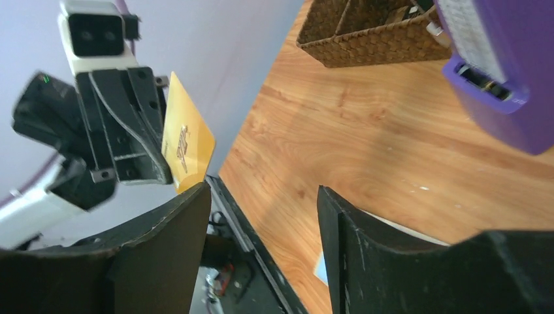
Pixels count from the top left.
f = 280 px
camera distance: the spot at pixel 234,216 less than the spot at pixel 295,271? (Y/N) Answer: N
camera distance: the spot at pixel 243,154 less than the spot at pixel 374,74? (Y/N) Answer: N
camera distance: the spot at pixel 23,204 less than the spot at pixel 196,12? (Y/N) Answer: Y
How far away does the spot at pixel 458,56 sit from the point where this was shot? Answer: 24.7 cm
